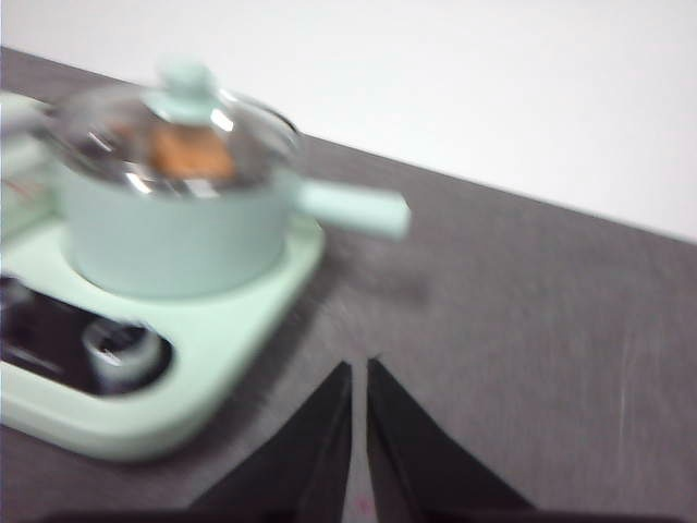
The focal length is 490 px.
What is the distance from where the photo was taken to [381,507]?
4.05 inches

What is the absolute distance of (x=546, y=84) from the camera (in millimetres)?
630

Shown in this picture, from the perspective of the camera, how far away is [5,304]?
26.7cm

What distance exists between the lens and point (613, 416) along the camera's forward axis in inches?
14.73

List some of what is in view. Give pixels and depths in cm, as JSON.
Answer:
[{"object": "orange-brown potato", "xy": [187, 153], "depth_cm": 31.6}]

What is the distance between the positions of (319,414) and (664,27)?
2.195 ft

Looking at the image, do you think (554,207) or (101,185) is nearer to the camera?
(101,185)

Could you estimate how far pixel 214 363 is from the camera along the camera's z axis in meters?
0.28

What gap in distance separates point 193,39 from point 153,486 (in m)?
0.65

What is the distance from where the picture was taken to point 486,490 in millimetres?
70

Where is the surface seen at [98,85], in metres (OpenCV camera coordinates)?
(-0.385, -0.260, 0.736)

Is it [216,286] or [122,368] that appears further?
[216,286]

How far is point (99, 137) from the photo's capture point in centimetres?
32.9

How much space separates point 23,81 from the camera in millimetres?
700

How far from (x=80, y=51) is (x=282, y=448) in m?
0.89

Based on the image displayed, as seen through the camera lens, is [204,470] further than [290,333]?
No

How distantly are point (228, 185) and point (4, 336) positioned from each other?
0.14 meters

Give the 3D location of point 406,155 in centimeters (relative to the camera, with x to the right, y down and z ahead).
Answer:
(7.3, -15.4, 72.2)
